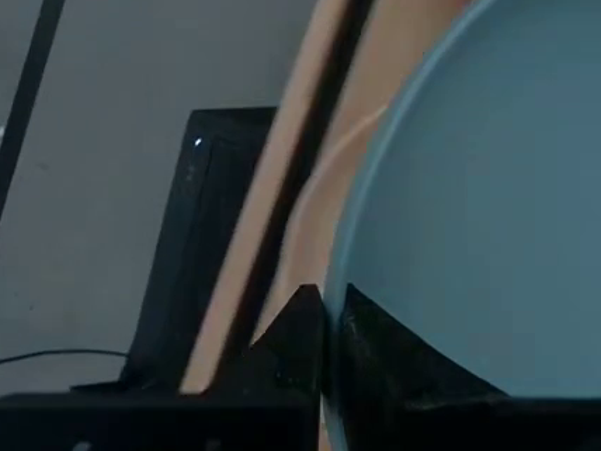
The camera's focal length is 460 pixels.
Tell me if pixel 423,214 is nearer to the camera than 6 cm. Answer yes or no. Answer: No
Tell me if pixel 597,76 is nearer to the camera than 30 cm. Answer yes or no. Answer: Yes
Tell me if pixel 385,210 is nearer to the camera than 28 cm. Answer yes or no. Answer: Yes
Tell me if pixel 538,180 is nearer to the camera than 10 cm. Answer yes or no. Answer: No
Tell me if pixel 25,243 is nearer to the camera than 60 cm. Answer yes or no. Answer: No
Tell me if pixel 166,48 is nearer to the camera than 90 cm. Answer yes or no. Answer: No
